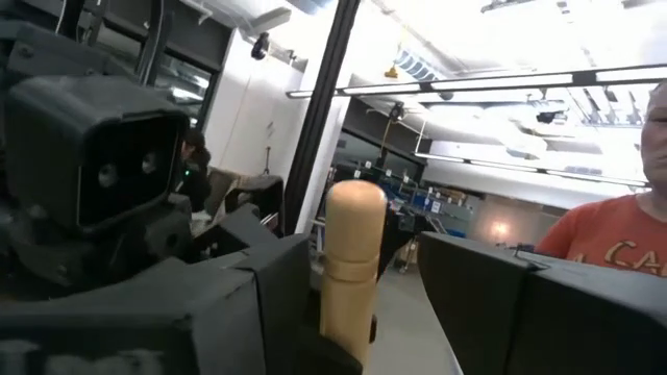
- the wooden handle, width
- 0.016 m
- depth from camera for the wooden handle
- 0.096 m
